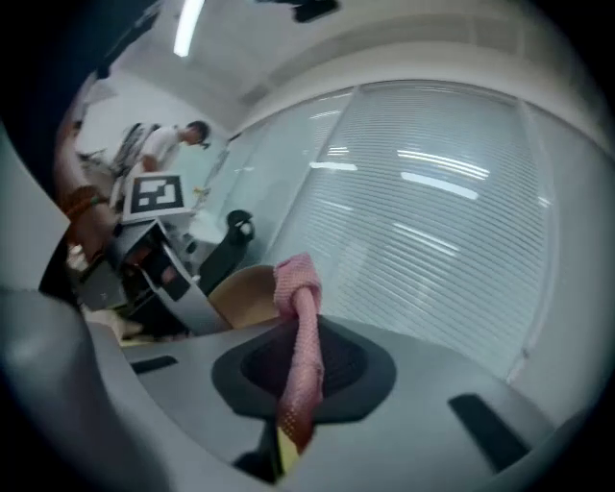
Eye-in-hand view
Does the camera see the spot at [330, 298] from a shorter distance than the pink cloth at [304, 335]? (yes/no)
no

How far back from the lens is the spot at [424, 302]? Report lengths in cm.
34.3 cm

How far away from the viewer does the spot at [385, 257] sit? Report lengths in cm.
44.5 cm

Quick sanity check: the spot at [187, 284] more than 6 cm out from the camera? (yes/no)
yes

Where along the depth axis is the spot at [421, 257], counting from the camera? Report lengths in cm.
37.8 cm

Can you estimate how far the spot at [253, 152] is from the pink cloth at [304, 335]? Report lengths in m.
1.815 m

